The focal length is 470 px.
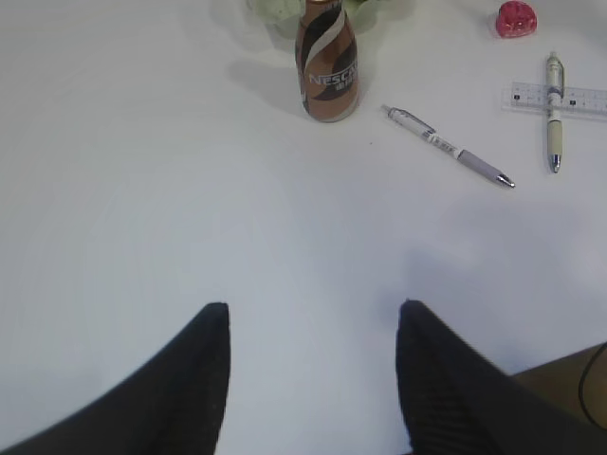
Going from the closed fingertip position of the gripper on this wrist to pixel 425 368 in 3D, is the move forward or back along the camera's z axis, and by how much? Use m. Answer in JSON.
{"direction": "back", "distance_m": 0.025}

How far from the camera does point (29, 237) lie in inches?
17.63

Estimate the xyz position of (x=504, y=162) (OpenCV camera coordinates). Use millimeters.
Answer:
(182, -45, 427)

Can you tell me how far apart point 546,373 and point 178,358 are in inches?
13.55

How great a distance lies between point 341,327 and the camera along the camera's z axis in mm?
373

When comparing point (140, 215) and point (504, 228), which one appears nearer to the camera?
point (504, 228)

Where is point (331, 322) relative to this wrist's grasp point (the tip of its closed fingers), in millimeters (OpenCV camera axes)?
(19, 57, 255)

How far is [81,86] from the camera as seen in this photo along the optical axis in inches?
21.17

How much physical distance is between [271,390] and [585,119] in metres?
0.372

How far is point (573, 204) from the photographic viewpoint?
1.313 feet

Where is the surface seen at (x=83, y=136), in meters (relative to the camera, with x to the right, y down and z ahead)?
(-0.235, -0.080, 0.500)

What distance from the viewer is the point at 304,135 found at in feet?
1.537

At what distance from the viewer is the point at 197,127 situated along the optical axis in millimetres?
489

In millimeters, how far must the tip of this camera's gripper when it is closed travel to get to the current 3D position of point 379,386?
255

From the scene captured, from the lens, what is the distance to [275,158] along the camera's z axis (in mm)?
459

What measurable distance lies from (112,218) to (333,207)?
0.211m

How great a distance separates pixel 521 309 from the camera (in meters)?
0.364

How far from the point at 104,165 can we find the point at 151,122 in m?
0.066

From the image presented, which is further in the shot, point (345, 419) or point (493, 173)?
point (493, 173)

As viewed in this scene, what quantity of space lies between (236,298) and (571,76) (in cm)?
38.9

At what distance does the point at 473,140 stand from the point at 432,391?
1.276 ft

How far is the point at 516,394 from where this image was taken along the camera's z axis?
77 mm

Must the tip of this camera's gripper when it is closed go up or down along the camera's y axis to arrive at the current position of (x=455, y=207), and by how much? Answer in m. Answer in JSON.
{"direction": "up", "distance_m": 0.036}

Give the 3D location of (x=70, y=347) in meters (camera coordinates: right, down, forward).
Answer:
(-0.195, 0.112, 0.392)

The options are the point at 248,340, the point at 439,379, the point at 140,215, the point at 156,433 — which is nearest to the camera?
the point at 156,433

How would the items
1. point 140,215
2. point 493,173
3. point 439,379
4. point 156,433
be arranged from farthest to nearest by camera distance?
point 140,215, point 493,173, point 439,379, point 156,433

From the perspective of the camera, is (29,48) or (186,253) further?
(29,48)
